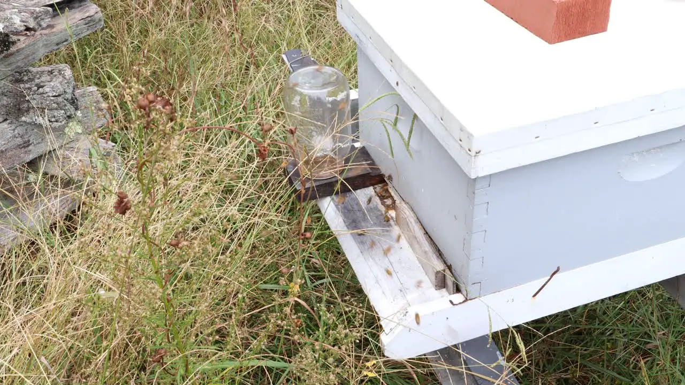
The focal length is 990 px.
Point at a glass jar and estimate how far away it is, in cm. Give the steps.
Location: (318, 119)
Opposite edges: (314, 66), (321, 178)
Apparent span = √((321 − 314)² + (178 − 66)²) = 112 px
Physical span ≈ 15.9 cm
Distance from the camera = focal length × physical span ÷ apparent span = 990 × 15.9 ÷ 112 = 140.5 cm
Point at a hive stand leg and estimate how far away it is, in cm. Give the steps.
Location: (471, 363)
Opposite edges: (428, 359), (510, 370)
Apparent span = √((510 − 428)² + (370 − 359)²) = 83 px
Physical span ≈ 10.2 cm
Distance from the camera = focal length × physical span ÷ apparent span = 990 × 10.2 ÷ 83 = 121.7 cm
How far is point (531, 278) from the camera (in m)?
1.151
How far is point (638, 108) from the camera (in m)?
1.037
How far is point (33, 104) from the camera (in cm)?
154.1
